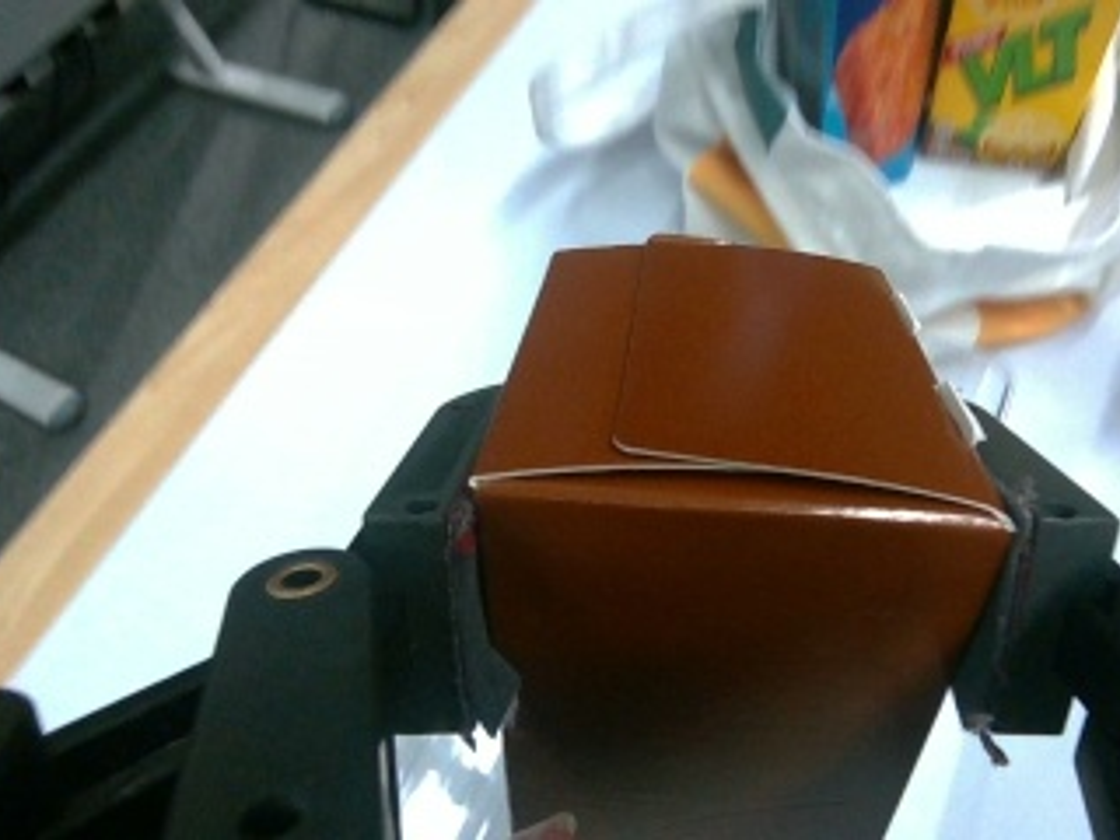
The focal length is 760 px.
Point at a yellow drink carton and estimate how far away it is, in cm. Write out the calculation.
Position in the image: (1023, 50)
Edges: (939, 65), (1088, 87)
Span in the image = sqrt((1088 - 939)^2 + (87 - 65)^2) = 151 px
Physical span ≈ 6.2 cm
Depth = focal length * physical span / span in the image = 760 * 6.2 / 151 = 31.2 cm
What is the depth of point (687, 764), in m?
0.093
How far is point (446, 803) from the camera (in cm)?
26.8
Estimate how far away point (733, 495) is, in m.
0.074
